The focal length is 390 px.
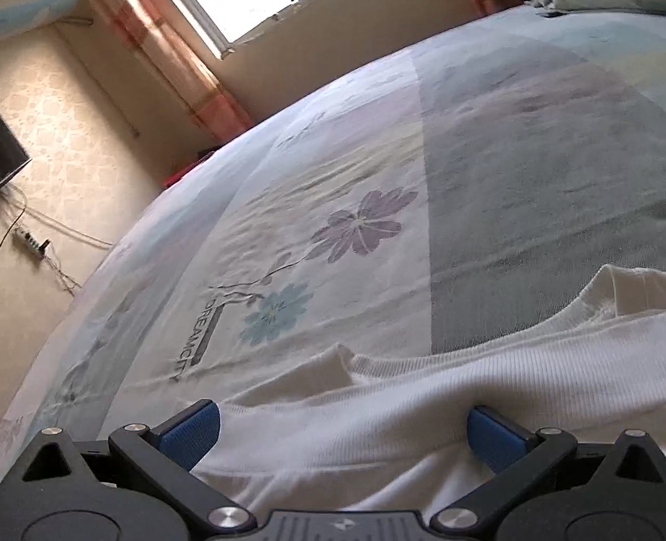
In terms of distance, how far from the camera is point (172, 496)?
2.39 inches

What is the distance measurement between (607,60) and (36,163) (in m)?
2.406

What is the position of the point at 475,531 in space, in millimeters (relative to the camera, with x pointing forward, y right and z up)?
(52, 24, -44)

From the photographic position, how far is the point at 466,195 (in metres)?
0.289

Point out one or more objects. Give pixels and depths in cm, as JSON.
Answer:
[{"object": "bedspread", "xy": [514, 167], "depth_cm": 28.3}]

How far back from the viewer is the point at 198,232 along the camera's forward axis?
647mm

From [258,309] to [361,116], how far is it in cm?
44.5

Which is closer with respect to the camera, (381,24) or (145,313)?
(145,313)

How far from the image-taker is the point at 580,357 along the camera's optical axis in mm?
133

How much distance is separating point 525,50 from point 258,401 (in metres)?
0.655

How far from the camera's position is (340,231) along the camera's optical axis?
0.359 meters

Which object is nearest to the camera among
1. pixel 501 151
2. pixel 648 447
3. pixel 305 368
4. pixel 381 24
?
pixel 648 447

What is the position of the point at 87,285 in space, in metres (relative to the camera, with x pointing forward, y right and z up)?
(1.106, -0.817, -0.028)

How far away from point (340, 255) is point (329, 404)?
0.153 metres

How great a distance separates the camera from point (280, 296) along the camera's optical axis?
1.085 feet

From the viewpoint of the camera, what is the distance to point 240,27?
2242mm

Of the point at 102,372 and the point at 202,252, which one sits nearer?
the point at 102,372

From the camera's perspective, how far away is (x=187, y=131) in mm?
2560
